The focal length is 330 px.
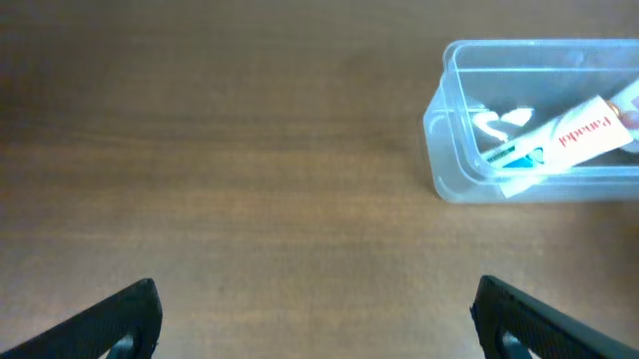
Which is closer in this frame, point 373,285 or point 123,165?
point 373,285

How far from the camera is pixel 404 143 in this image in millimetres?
362

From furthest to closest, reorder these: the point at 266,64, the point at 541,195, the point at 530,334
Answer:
the point at 266,64, the point at 541,195, the point at 530,334

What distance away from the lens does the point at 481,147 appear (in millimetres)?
362

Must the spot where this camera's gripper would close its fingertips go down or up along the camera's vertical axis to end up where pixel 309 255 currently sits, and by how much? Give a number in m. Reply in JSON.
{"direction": "down", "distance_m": 0.038}

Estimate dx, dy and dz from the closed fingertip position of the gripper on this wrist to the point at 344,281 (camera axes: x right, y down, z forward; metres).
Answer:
(0.024, 0.061, 0.208)

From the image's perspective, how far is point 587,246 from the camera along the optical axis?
0.325 metres

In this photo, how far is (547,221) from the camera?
0.334 metres

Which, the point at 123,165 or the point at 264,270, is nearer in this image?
the point at 264,270

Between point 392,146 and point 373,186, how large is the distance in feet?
0.179

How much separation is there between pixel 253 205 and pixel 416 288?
6.97 inches

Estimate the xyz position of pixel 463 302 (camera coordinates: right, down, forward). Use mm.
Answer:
(133, 114, 300)

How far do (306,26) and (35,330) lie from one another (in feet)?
1.396

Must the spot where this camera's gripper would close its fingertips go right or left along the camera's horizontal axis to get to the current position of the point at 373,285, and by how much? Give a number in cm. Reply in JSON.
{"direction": "right", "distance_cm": 5.1}

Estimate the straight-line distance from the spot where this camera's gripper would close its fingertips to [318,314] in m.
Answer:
0.214

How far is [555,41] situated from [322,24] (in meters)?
0.261

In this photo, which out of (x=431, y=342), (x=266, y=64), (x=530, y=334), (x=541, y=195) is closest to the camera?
(x=530, y=334)

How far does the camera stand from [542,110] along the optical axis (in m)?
0.385

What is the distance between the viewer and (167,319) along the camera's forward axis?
284 mm

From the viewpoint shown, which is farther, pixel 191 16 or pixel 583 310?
pixel 191 16

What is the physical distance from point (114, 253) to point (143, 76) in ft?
0.683

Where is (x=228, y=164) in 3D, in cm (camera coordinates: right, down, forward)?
(-9.8, -1.7, 34.3)

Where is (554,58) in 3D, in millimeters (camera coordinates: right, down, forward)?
(226, -118, 310)

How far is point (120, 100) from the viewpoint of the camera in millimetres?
367

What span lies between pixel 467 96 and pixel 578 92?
0.126 meters

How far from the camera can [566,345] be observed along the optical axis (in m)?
0.061

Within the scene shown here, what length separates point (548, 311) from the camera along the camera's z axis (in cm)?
7.1
